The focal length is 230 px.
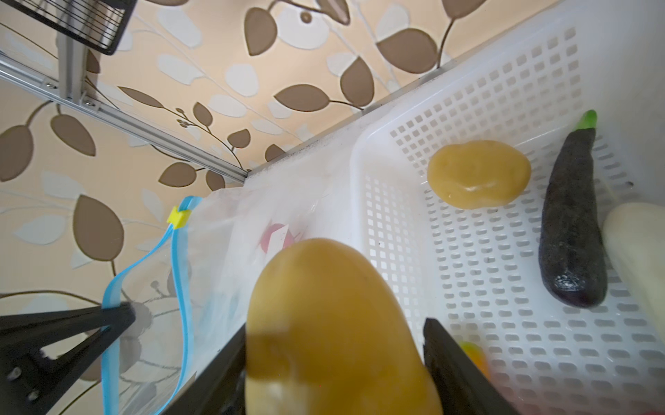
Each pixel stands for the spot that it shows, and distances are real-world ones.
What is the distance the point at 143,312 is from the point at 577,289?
360 mm

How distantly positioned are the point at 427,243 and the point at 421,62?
293mm

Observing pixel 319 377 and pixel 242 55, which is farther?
pixel 242 55

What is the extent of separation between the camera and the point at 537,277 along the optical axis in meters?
0.214

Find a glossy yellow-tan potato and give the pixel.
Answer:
(324, 280)

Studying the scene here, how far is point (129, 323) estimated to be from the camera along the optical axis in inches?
8.00

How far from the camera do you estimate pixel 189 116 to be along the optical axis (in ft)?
1.907

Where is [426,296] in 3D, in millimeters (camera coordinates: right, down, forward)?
(93, 96, 252)

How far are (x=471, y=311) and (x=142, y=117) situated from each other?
31.95 inches

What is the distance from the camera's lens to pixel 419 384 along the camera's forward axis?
6.6 cm

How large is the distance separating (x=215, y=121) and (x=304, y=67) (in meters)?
0.300

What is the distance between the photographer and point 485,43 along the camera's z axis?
34.7 centimetres

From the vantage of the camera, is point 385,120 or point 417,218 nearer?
point 385,120

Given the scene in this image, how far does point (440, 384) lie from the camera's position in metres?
0.079

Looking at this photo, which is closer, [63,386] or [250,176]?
[63,386]

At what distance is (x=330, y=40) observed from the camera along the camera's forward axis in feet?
1.235

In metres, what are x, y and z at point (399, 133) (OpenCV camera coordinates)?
(0.068, -0.074, 0.270)

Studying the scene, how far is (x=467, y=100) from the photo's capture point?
0.230 m
